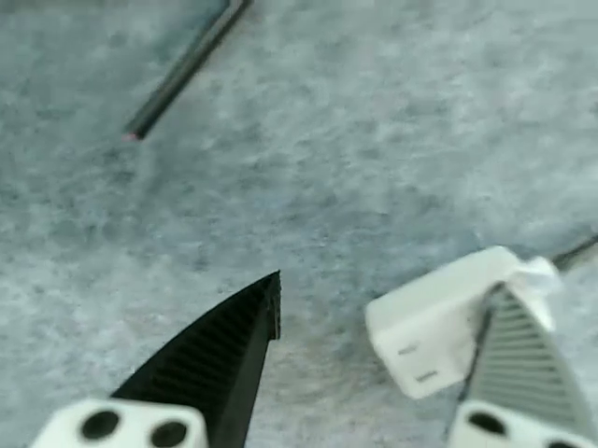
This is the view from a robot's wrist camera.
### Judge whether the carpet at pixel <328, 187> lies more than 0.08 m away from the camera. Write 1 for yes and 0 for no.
1

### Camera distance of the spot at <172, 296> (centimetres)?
12.9 cm

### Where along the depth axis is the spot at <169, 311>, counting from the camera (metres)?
0.132 m

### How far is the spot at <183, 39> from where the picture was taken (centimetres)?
9.3 cm

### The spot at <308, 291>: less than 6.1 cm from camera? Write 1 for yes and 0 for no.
0

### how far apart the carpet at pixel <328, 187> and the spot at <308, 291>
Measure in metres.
0.035 m

